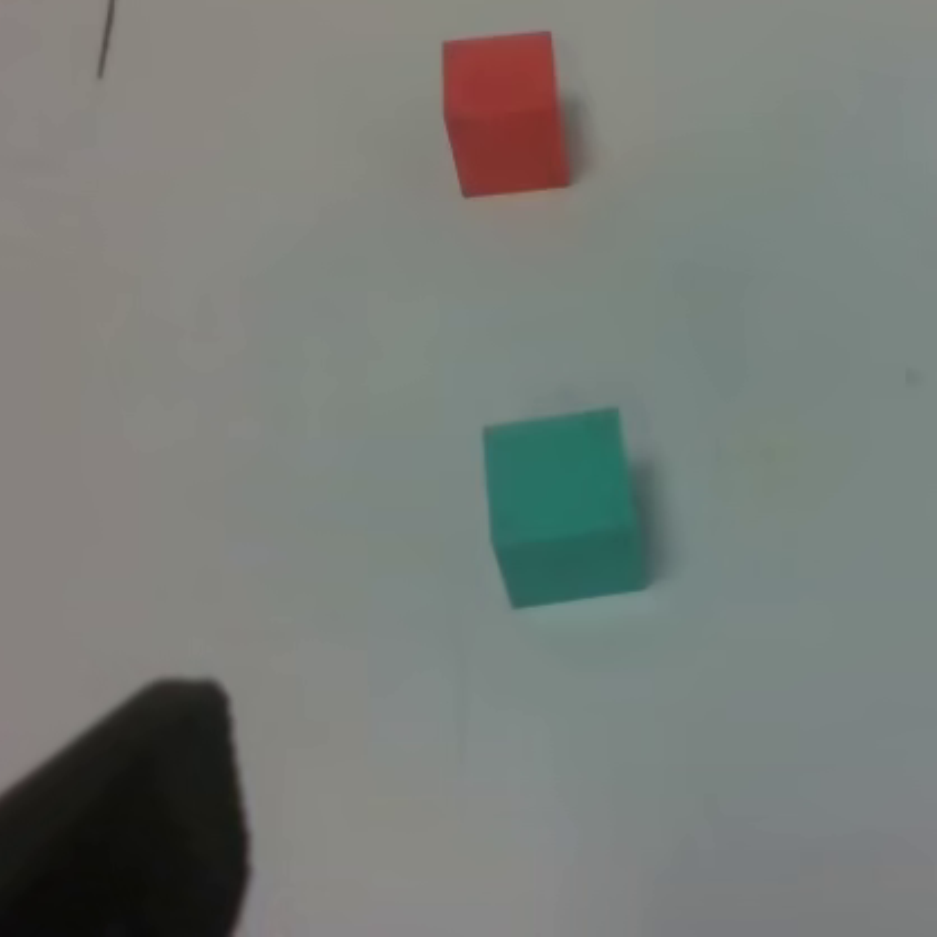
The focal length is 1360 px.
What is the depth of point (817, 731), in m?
0.381
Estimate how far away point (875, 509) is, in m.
0.426
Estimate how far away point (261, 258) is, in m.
0.498
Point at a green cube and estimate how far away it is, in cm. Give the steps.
Location: (563, 503)
Opposite edges: (550, 418), (578, 600)
Size in the image = sqrt((578 - 550)^2 + (600 - 418)^2) = 184 px
Real size ≈ 5.4 cm
Depth = focal length * real size / size in the image = 1360 * 5.4 / 184 = 39.9 cm
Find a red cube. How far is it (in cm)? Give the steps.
Location: (503, 110)
Opposite edges: (494, 37), (513, 191)
Size in the image = sqrt((513 - 494)^2 + (191 - 37)^2) = 155 px
Real size ≈ 5.5 cm
Depth = focal length * real size / size in the image = 1360 * 5.5 / 155 = 48.3 cm
